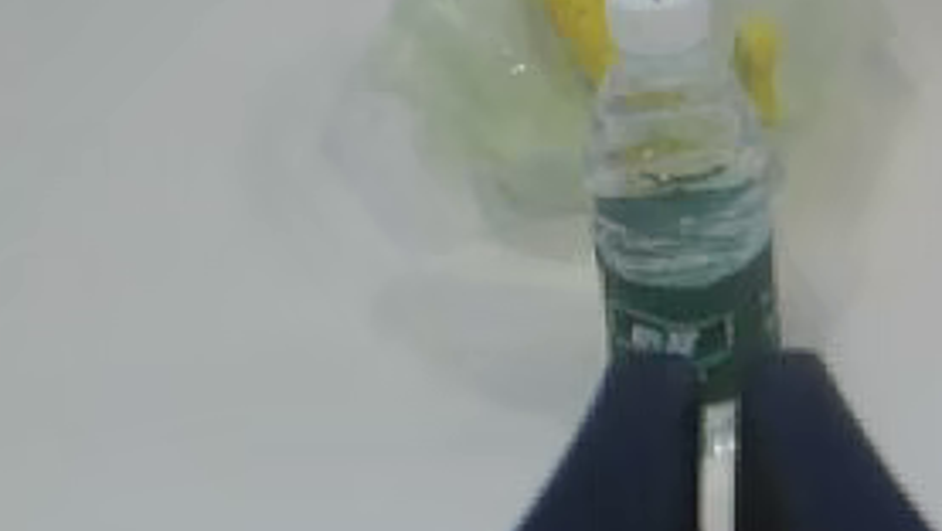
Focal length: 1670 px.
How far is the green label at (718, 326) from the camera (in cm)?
55.0
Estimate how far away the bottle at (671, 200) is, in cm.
53.0
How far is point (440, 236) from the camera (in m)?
0.681
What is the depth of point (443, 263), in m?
0.667
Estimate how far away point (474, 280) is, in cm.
65.6
